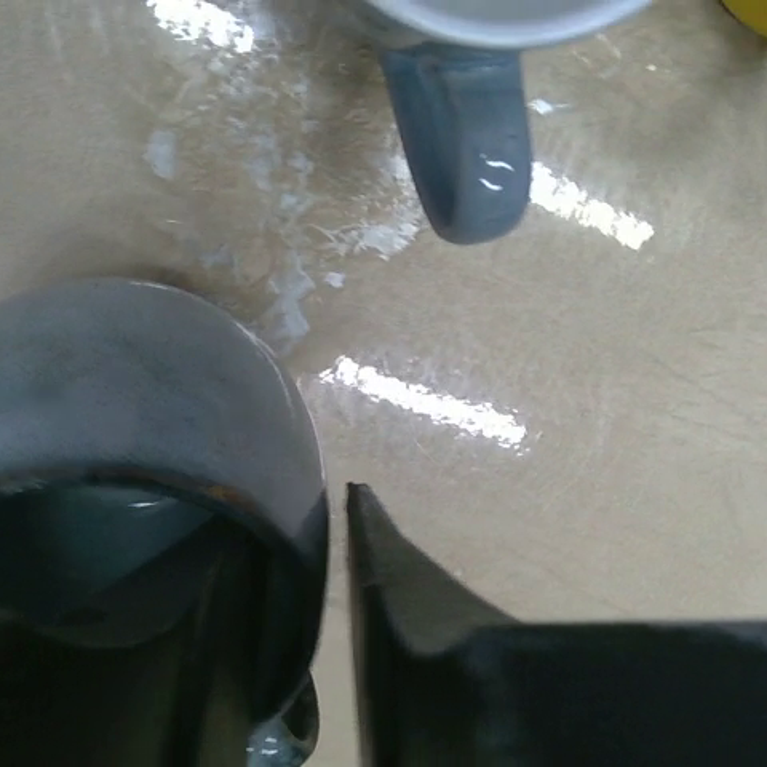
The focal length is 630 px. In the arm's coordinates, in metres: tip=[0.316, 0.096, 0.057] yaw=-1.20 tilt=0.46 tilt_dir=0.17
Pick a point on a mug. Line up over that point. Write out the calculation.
Mug: pixel (457, 131)
Spot straight below the gripper: (308, 491)
Offset right in the picture: about 0.022 m
Offset up in the picture: about 0.079 m
Picture right, in the arm's axes = (cos(yaw), sin(yaw)) = (cos(-1.20), sin(-1.20)) = (0.362, -0.932)
Picture up, in the arm's axes = (-sin(yaw), cos(yaw)) = (0.932, 0.362)
Move = offset right * picture right + offset up * picture up = 0.022 * (0.362, -0.932) + 0.079 * (0.932, 0.362) = (0.082, 0.008) m
Goal = tip + move = (0.316, 0.096) + (0.082, 0.008) = (0.398, 0.104) m
Distance to move = sqrt(0.082^2 + 0.008^2) = 0.082 m
Already lined up (within 0.02 m)? 0.082 >= 0.02, so no
